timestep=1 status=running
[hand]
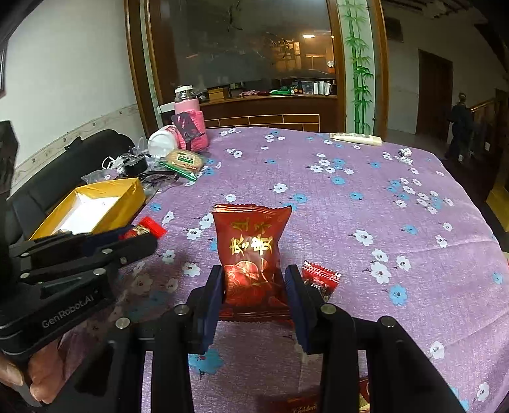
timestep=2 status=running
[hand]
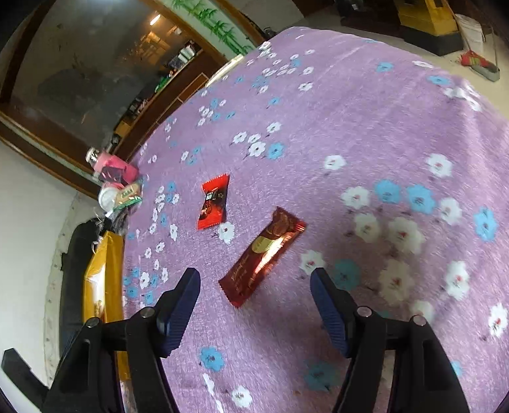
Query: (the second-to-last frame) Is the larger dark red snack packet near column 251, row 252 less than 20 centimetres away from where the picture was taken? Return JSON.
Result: {"value": true}
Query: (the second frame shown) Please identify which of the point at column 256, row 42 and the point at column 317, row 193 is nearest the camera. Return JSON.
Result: {"value": "point at column 317, row 193"}
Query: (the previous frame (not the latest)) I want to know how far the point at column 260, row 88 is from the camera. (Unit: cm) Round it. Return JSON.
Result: {"value_cm": 120}
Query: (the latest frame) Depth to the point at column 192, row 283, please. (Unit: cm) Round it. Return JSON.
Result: {"value_cm": 10}
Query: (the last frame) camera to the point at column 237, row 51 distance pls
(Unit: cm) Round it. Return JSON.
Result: {"value_cm": 101}
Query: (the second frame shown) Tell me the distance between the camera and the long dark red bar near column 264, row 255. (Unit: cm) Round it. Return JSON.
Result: {"value_cm": 15}
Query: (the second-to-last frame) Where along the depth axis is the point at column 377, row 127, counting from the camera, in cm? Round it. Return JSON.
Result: {"value_cm": 99}
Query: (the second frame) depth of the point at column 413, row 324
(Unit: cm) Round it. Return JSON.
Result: {"value_cm": 5}
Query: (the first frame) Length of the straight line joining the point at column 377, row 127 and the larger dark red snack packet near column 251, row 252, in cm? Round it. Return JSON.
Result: {"value_cm": 125}
